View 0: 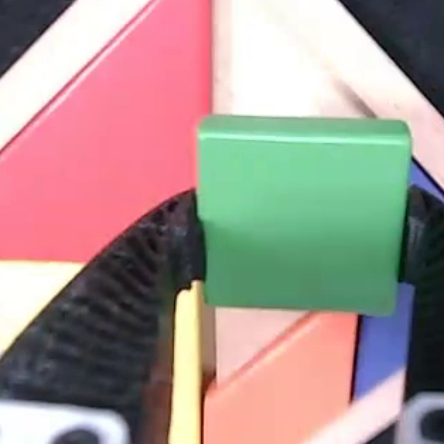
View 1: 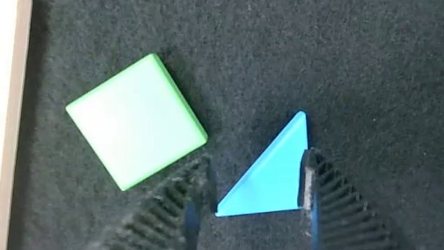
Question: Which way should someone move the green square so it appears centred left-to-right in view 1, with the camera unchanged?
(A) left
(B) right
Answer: B

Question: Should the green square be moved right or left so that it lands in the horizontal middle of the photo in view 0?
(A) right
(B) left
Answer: B

